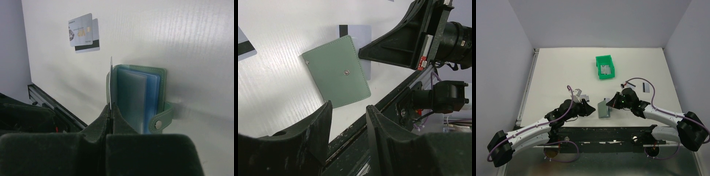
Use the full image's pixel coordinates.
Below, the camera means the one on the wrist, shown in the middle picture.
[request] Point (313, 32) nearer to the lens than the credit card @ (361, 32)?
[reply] nope
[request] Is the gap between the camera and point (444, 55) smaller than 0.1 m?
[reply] nope
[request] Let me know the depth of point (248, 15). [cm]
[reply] 18.5 cm
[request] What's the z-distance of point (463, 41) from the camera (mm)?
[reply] 201 mm
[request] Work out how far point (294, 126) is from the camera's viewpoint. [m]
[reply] 0.089 m
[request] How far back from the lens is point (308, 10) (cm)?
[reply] 24.7 cm
